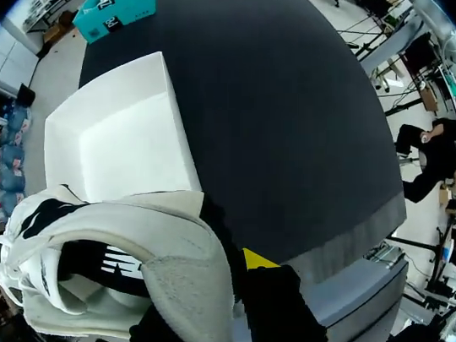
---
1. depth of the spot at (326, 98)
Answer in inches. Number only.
16.7
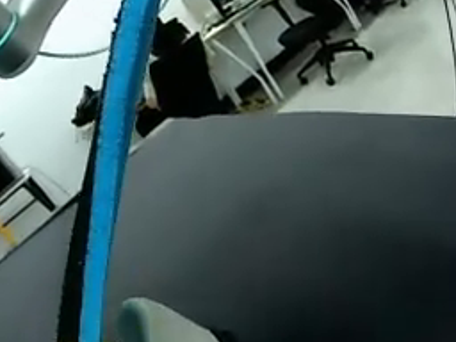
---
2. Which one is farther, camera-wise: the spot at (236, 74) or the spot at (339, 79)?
spot at (236, 74)
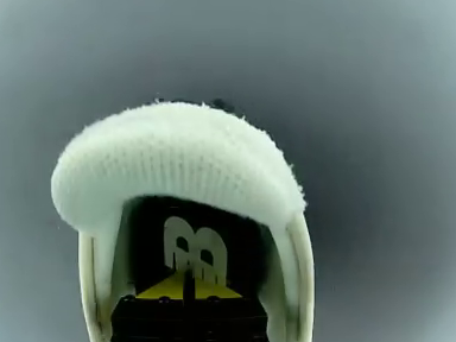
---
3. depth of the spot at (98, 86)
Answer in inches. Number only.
5.8
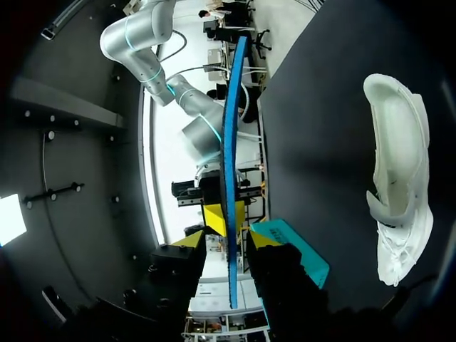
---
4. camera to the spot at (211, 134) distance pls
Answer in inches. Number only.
13.9
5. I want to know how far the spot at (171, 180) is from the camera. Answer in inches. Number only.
123.3
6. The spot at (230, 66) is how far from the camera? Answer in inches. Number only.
95.6
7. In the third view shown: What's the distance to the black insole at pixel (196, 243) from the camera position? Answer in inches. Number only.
4.0
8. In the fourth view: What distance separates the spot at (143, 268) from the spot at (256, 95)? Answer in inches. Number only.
181.4
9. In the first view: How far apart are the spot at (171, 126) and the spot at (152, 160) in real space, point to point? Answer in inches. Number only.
3.4
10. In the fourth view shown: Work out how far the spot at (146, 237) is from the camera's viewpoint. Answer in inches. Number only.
112.7
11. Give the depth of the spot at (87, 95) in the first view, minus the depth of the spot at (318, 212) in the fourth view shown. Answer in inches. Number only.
-4.4
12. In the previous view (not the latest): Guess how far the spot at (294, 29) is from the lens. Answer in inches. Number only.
6.1
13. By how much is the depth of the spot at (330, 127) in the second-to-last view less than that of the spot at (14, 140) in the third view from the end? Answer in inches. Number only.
99.0
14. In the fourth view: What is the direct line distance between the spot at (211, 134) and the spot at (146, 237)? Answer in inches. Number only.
135.3
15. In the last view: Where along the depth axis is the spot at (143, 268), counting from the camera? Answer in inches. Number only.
113.1
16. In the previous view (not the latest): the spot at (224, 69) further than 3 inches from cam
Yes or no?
yes
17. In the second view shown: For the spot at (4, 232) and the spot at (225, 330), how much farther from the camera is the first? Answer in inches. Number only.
74.2
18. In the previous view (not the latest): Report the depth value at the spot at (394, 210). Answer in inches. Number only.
6.0
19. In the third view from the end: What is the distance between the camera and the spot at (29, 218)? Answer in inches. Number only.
109.2
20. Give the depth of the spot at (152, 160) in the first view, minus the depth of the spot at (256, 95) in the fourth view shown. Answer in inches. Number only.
-74.0
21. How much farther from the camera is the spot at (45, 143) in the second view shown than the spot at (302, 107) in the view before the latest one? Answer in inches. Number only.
103.7
